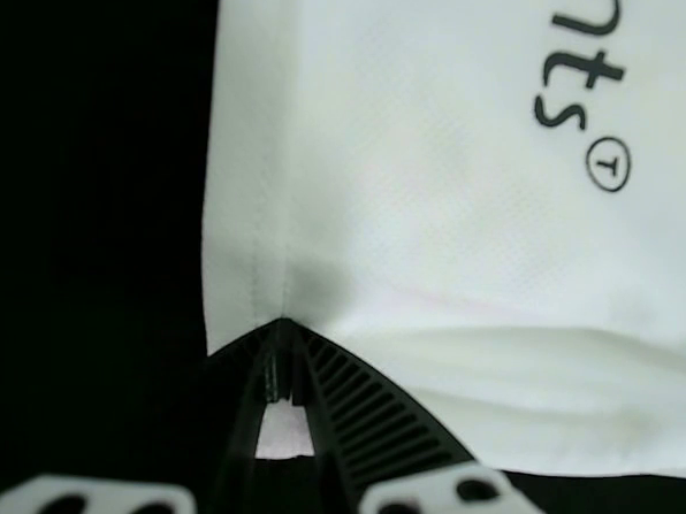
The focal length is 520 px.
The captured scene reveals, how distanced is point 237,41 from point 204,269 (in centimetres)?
5.8

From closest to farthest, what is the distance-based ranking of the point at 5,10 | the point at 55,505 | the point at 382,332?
the point at 55,505, the point at 5,10, the point at 382,332

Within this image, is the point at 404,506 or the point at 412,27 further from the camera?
the point at 412,27

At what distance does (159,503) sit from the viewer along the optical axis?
3.12 inches

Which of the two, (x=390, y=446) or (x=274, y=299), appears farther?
(x=274, y=299)

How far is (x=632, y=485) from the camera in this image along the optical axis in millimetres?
194

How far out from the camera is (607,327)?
6.65 inches

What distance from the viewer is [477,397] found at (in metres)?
0.175

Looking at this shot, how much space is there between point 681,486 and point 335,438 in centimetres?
16.5

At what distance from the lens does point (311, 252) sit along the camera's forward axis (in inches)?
5.73

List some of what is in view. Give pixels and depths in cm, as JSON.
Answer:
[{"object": "white shirt", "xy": [437, 211], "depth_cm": 14.7}]

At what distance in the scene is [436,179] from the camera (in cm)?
14.4

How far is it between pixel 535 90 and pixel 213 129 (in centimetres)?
8.7

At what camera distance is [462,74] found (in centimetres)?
13.7

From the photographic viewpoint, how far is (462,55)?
136mm

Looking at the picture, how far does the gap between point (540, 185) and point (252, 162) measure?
8.1 centimetres

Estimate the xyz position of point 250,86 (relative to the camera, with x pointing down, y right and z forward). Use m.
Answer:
(-0.042, -0.023, 0.130)

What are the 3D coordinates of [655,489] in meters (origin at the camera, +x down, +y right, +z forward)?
(0.085, 0.115, 0.196)
